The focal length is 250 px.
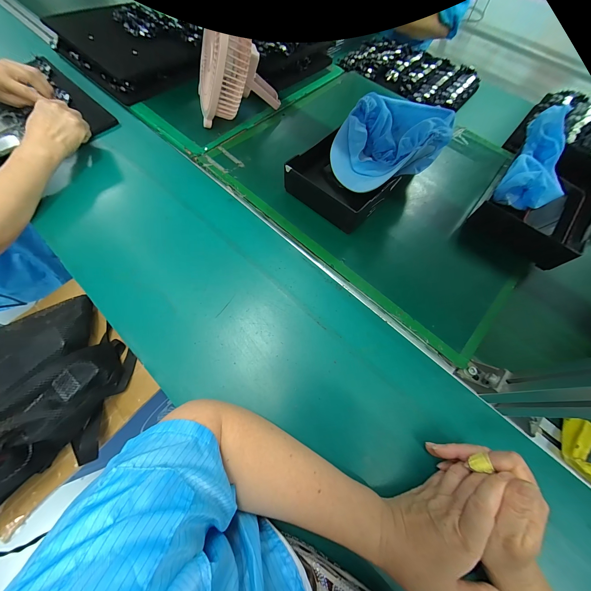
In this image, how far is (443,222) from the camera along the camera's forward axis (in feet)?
1.561

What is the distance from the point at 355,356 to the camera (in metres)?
0.376

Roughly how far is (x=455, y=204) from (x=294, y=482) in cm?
54.0

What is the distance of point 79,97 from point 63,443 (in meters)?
0.728

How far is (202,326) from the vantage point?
38.9 centimetres

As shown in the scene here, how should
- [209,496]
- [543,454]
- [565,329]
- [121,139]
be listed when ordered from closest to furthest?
[209,496] < [543,454] < [565,329] < [121,139]

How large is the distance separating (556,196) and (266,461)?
62.2cm

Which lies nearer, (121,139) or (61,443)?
(61,443)

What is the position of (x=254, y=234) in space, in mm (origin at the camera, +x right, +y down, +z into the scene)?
(-75, -112, 459)

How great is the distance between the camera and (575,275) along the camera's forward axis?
560 mm

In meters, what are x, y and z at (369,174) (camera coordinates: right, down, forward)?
(0.134, -0.217, 0.452)

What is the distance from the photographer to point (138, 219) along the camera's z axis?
461 mm

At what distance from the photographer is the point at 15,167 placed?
1.377 feet

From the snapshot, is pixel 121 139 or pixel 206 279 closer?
pixel 206 279

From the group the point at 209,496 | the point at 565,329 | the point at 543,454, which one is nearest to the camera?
the point at 209,496

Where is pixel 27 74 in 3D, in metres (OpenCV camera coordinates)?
(-0.516, -0.424, 0.482)

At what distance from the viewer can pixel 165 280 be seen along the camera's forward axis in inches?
16.31

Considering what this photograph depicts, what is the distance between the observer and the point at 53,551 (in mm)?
139

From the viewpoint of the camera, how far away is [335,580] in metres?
0.228

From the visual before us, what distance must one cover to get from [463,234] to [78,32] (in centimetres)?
94.9

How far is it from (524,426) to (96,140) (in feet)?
2.984

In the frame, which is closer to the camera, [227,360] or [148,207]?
[227,360]

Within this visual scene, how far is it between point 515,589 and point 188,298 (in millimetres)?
488
